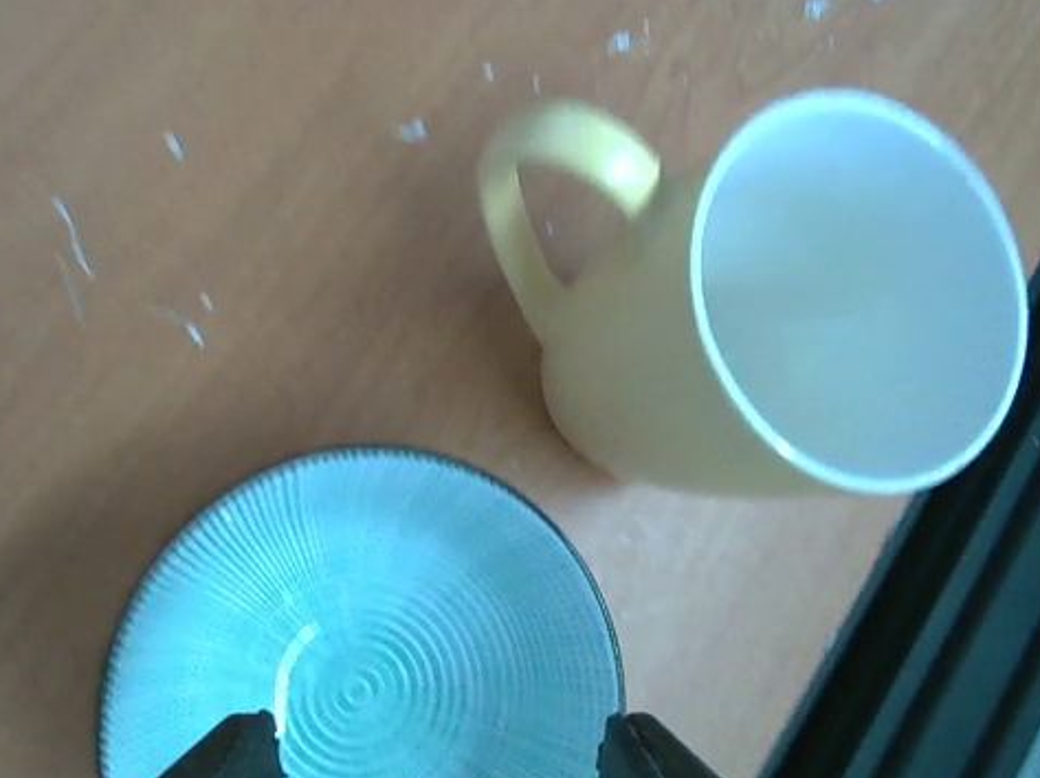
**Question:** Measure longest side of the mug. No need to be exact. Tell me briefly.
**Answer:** Maybe 11 cm.

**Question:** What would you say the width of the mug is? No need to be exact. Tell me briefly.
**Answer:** About 8 cm across.

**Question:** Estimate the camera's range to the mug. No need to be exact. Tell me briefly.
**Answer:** Somewhere near 23 cm.

